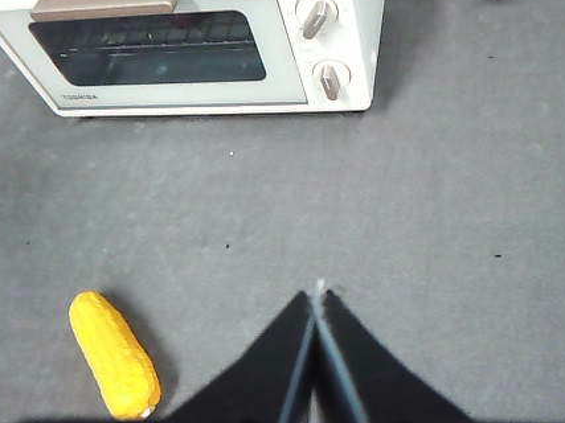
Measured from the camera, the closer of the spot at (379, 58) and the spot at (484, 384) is the spot at (484, 384).
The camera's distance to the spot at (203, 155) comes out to 64.6 centimeters.
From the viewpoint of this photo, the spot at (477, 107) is 59.8 centimeters away.
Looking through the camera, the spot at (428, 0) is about 70.2 centimeters away.
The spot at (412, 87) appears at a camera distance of 63.3 centimeters.
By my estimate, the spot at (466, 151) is 57.1 centimeters from the camera.
